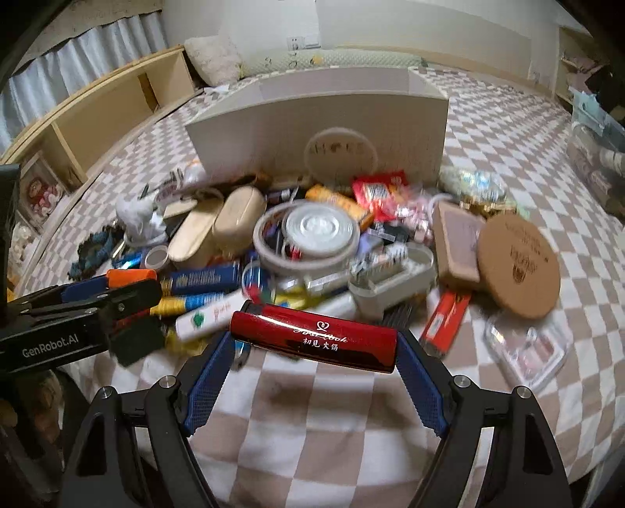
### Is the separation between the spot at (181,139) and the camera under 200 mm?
no

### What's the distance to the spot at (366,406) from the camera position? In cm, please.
13.4

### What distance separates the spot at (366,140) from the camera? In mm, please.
218

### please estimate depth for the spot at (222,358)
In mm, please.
92

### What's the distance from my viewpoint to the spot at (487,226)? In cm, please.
16.3

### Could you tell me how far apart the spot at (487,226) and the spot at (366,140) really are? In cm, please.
14.4

